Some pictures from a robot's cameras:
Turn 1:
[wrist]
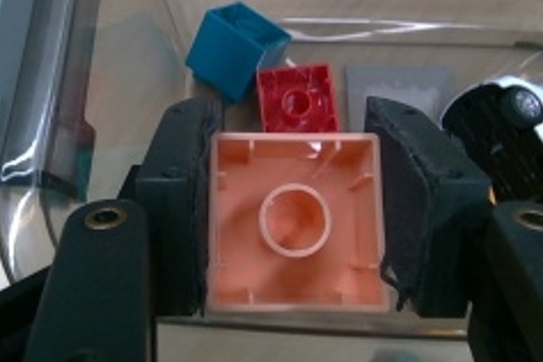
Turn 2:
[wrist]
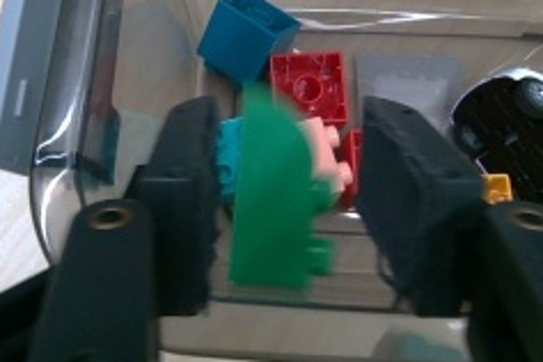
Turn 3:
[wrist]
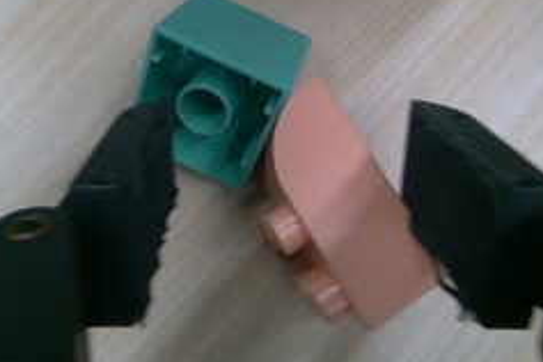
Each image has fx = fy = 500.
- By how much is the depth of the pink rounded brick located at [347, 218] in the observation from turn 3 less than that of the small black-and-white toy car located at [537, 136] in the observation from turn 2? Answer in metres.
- 0.103 m
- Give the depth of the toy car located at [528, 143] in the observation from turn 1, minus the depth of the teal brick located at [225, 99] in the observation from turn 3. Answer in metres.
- 0.087 m
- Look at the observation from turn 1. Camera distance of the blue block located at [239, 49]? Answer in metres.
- 0.212 m
